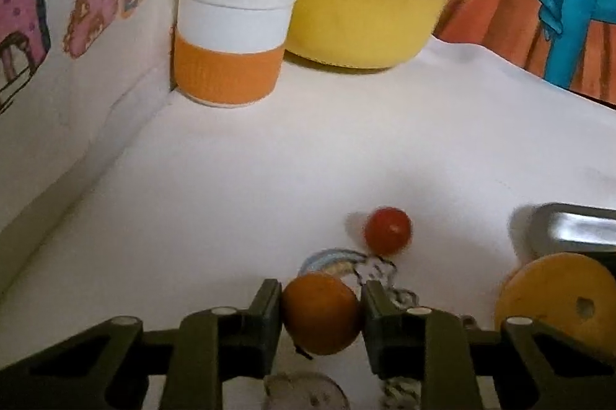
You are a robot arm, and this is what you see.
width (the red tomato seen at column 387, row 227) (mm)	23
the red tomato seen at column 387, row 227 camera depth (mm)	216
true distance the small orange fruit seen at column 321, row 311 to the yellow bowl seen at column 356, row 20 (mm)	253
